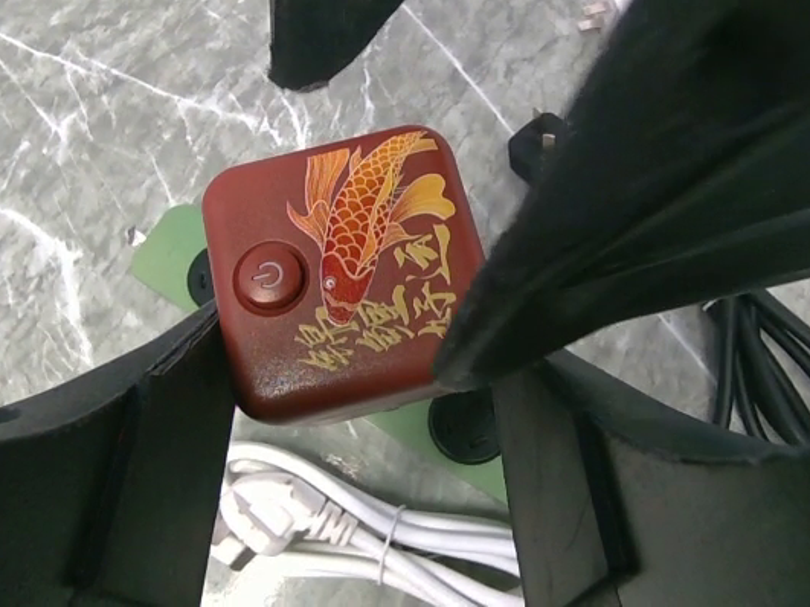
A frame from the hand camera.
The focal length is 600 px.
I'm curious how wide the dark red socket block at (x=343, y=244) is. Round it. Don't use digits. Five centimetres.
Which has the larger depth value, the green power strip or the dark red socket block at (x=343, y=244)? The green power strip.
